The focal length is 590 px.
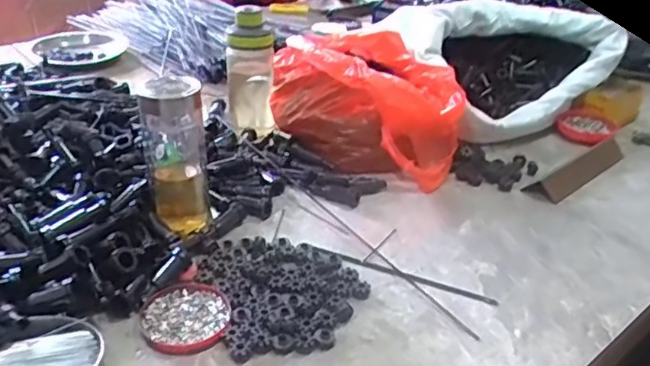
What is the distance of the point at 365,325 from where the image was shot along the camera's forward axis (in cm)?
55.6

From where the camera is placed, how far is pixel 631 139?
90.9 centimetres

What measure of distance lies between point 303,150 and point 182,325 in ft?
1.059

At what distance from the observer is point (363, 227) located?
687 mm

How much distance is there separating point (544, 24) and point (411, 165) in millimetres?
430

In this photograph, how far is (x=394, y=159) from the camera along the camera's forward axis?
0.775 metres

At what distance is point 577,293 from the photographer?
60.8 centimetres

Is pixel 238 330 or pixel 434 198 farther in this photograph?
pixel 434 198

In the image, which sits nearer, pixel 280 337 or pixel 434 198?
pixel 280 337

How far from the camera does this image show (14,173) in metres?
0.698

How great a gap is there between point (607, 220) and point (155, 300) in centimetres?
54.5

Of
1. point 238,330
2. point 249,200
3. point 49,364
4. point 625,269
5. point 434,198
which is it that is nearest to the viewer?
point 49,364

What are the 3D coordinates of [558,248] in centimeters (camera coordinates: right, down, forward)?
(26.6, 7.4, 67.3)

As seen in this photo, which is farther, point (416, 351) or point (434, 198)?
point (434, 198)

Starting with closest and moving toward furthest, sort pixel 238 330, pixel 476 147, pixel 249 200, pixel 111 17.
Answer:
pixel 238 330 < pixel 249 200 < pixel 476 147 < pixel 111 17

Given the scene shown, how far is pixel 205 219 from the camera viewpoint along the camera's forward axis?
680mm

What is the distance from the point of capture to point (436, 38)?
915 mm

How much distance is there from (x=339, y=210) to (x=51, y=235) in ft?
1.064

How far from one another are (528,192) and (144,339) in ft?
1.690

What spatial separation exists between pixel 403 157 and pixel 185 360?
15.40 inches

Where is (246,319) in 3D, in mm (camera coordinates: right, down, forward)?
(-73, 125, 542)

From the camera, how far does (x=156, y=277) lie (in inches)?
22.80

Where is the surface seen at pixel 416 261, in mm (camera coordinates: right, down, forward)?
(100, 86, 647)
